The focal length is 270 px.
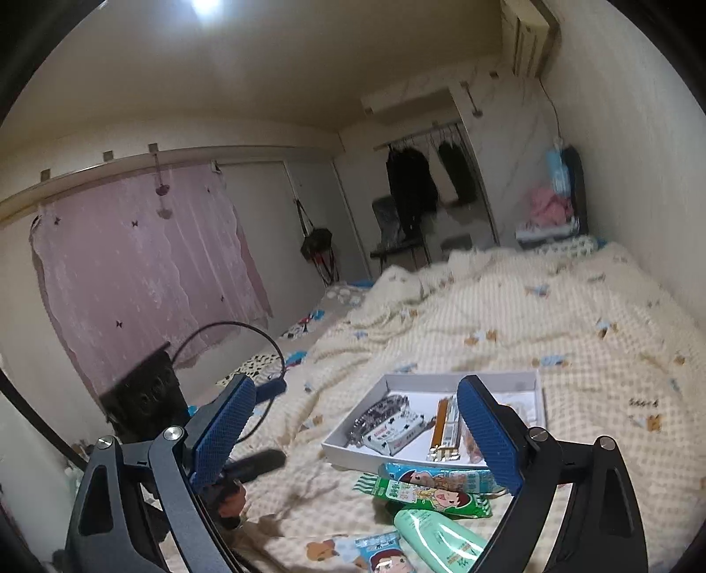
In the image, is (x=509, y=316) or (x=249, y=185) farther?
(x=249, y=185)

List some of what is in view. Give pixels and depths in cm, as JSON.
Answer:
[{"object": "bed", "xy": [552, 318], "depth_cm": 46.3}, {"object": "pink curtain", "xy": [146, 269], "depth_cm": 118.9}, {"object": "chair", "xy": [393, 229], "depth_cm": 267.8}]

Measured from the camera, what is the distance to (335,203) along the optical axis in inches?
112.33

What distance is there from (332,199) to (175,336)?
2.161 m

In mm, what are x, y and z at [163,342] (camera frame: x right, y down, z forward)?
(-1072, 229, 1240)

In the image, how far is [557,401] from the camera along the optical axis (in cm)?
28.6

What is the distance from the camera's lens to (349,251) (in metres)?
2.963

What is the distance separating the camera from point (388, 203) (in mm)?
2735

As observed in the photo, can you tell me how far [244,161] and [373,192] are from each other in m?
1.478

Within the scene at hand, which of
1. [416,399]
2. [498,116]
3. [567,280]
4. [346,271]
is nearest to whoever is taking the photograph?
[416,399]

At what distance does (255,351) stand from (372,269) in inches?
72.20

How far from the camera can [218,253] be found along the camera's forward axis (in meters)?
1.626

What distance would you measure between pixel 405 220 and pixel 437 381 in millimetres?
2273

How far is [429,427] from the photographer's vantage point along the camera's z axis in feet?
1.141

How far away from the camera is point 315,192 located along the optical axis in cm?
259.6

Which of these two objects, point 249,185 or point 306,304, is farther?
point 306,304

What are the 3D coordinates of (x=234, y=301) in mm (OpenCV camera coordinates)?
(-805, -1, 1699)

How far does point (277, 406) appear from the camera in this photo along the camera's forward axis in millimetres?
620
